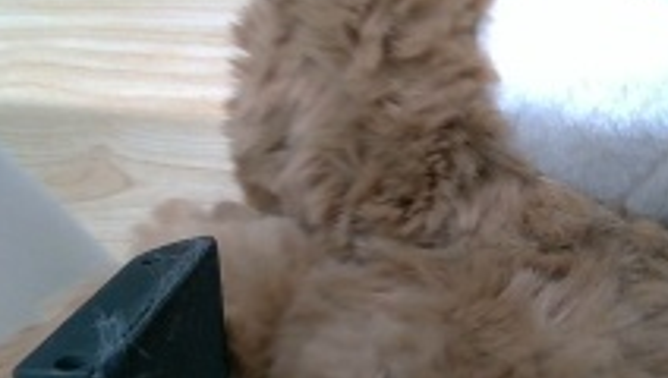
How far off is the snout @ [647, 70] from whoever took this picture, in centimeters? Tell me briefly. In camera coordinates, the snout @ [647, 70] has a depth of 10.4 centimeters.
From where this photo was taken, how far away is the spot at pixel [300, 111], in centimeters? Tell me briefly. The depth of the spot at pixel [300, 111] is 11.3 centimeters.
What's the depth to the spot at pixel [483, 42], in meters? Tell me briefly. The spot at pixel [483, 42] has a depth from the camera of 0.117 meters.
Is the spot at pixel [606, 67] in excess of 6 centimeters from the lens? Yes
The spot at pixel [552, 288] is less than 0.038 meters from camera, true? No
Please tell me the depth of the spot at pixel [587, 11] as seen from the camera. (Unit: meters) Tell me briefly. In this image, the depth of the spot at pixel [587, 11] is roughly 0.109 meters.
